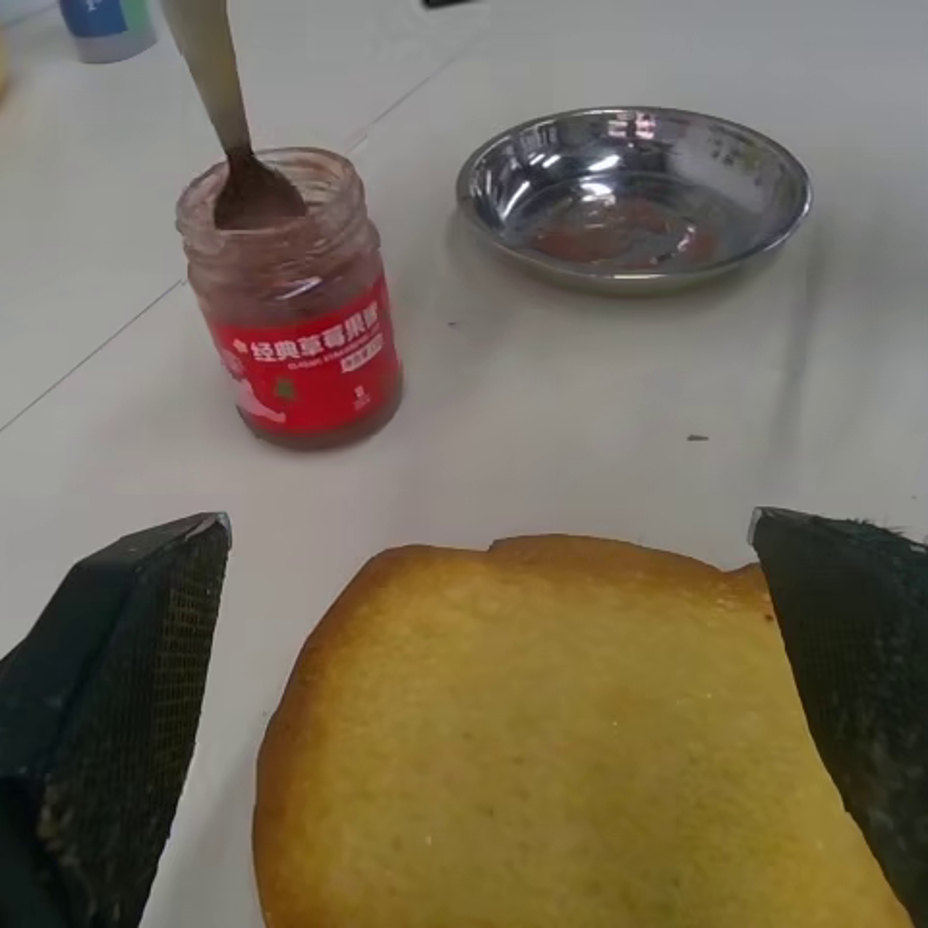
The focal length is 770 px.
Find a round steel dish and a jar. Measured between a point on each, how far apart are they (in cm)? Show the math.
Round steel dish: at (625, 198), depth: about 34.0 cm
Jar: at (294, 300), depth: about 21.4 cm
Gap across the image: about 14.6 cm
Depth gap = 34.0 - 21.4 = 12.6 cm
Total distance = sqrt(gap across the image^2 + depth gap^2) = sqrt(14.6^2 + 12.6^2) = 19.3 cm
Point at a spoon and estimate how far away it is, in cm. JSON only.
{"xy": [260, 198], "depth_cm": 21.2}
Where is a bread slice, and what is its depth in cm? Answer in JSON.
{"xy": [534, 733], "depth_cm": 16.1}
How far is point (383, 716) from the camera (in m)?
0.168
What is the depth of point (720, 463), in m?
0.240
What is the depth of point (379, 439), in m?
0.262
